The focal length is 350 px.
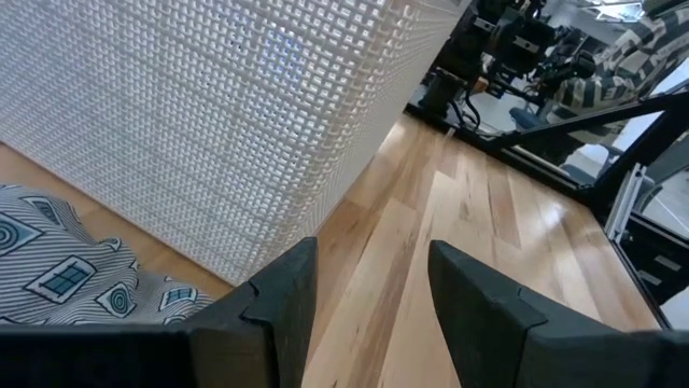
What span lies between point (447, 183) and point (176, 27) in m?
0.424

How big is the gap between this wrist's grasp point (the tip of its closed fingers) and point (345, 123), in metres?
0.068

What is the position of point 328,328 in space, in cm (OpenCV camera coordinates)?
(-1.3, 9.0, 24.0)

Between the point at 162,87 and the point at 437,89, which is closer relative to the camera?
the point at 162,87

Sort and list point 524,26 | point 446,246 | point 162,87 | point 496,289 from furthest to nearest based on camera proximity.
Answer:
point 524,26
point 162,87
point 446,246
point 496,289

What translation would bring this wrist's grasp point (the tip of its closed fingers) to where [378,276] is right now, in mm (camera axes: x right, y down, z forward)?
(17, 49, 190)

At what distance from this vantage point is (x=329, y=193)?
0.236 meters

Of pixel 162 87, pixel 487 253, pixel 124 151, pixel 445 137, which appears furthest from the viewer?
pixel 445 137

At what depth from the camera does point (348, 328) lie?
246 mm

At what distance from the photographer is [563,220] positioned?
1.888 feet

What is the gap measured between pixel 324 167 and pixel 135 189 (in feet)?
0.435

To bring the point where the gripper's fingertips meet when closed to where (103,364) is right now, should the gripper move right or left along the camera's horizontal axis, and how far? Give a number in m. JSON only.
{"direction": "left", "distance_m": 0.035}

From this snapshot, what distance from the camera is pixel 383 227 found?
36.0cm

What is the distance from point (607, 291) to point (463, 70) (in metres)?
0.427

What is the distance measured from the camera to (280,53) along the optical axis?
0.140m

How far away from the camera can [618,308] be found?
0.414m

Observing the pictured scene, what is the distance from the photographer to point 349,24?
0.411 ft

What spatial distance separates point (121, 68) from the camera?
0.173 metres

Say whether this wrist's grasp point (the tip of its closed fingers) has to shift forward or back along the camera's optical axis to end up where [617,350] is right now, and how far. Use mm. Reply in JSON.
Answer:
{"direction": "back", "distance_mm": 68}

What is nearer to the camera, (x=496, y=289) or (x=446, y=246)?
(x=496, y=289)

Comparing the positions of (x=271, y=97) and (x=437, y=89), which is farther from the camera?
(x=437, y=89)

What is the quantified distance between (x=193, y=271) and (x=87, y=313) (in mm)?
86

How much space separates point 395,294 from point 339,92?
0.198m

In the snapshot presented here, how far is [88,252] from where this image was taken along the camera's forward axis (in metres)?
0.159

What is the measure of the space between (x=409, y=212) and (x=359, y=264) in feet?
0.412

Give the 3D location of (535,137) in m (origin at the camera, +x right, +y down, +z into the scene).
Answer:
(0.358, -0.113, 0.659)

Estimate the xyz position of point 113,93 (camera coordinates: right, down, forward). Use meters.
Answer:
(-0.125, -0.055, 0.184)
